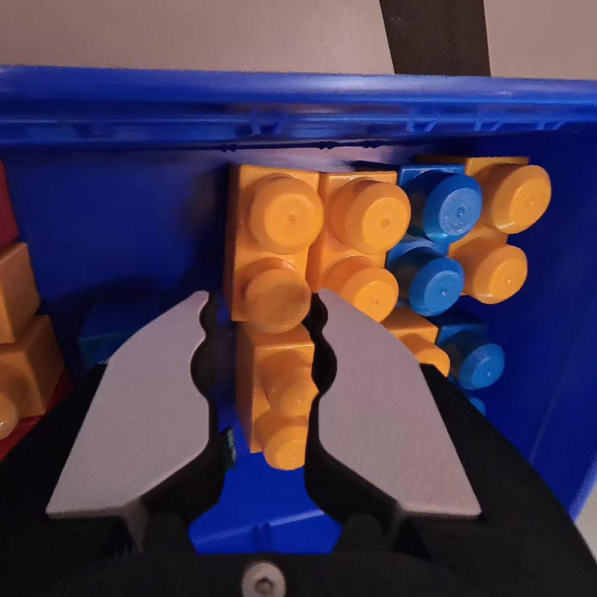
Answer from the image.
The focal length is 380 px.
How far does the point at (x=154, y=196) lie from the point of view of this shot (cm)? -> 16.9
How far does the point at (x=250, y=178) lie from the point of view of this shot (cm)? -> 13.5
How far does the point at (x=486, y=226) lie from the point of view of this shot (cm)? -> 17.5
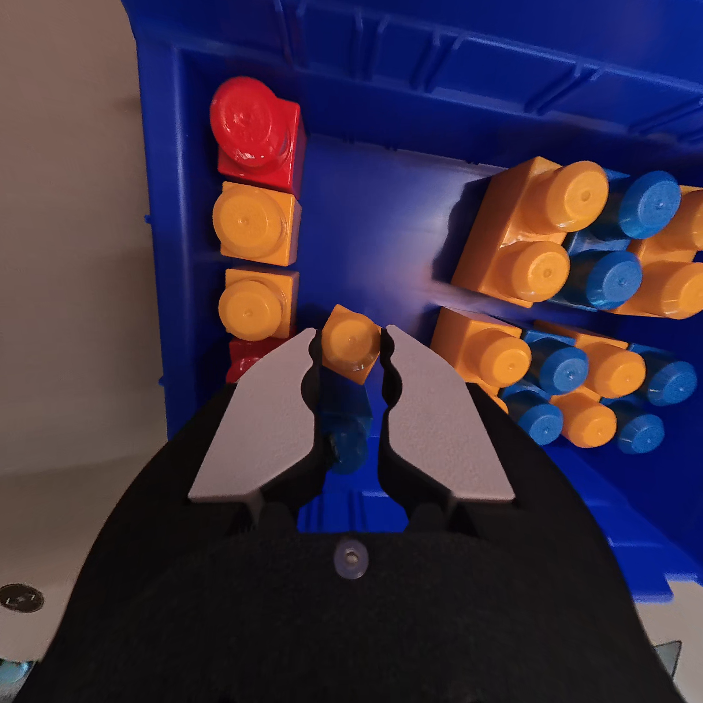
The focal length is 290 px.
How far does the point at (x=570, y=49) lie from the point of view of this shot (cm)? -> 8.8
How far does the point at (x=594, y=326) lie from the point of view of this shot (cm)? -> 20.3
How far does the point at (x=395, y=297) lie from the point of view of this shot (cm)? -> 18.6
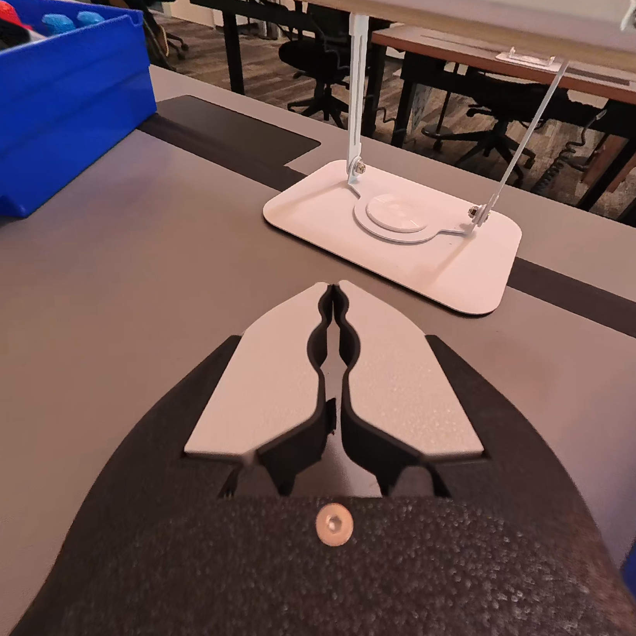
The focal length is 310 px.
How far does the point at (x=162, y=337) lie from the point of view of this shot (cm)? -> 20.5
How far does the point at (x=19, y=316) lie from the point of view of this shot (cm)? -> 21.0
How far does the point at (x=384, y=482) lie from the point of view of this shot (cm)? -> 7.5
